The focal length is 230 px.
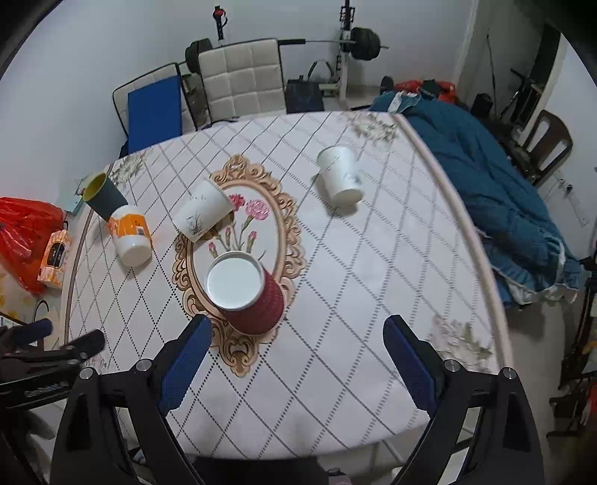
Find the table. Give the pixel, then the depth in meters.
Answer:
(373, 280), 0.329 meters

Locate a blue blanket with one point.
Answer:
(496, 202)

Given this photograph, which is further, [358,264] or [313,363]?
[358,264]

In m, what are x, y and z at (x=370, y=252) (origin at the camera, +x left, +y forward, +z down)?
(-0.117, 0.351, 0.001)

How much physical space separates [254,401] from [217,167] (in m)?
0.446

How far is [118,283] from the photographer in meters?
0.335

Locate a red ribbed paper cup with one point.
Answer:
(248,295)

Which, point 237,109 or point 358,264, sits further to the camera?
point 237,109

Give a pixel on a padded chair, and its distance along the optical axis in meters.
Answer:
[243,78], 0.818 meters

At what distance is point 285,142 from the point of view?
49.1 cm

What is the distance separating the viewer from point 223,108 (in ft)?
3.021

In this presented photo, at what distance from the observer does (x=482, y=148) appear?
83.8 cm

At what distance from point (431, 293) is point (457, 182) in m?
0.758

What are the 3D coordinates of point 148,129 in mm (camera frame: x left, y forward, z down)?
(669, 782, -556)

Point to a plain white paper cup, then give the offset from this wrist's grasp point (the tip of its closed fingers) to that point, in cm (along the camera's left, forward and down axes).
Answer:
(341, 175), offset (-7.5, 23.4, -16.2)

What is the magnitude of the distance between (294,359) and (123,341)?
289 millimetres

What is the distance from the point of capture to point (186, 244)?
36.6 cm

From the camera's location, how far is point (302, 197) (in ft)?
1.334

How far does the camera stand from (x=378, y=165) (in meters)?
0.454

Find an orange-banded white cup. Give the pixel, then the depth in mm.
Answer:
[131,233], 309 mm

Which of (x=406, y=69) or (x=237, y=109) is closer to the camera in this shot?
(x=237, y=109)

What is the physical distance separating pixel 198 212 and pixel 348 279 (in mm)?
248

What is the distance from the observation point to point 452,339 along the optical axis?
0.908ft
